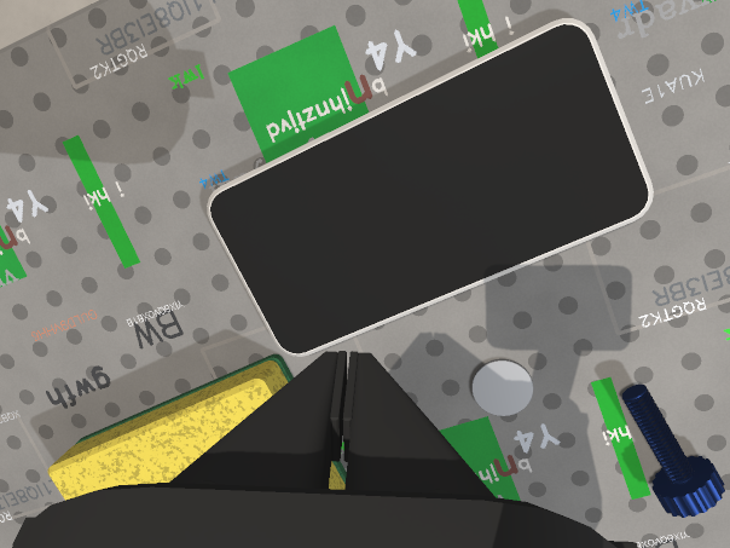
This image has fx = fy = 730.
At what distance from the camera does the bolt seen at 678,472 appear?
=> Approximately 0.267 m.
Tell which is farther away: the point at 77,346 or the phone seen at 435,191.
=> The point at 77,346.
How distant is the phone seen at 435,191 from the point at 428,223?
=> Approximately 0.012 m.
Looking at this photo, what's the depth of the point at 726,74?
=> Approximately 0.242 m.
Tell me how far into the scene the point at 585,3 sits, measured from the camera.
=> Approximately 0.243 m.
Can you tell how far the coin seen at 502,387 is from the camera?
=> Approximately 0.284 m.
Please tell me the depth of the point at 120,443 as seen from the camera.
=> Approximately 0.290 m.
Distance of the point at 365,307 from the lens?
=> Approximately 0.277 m.
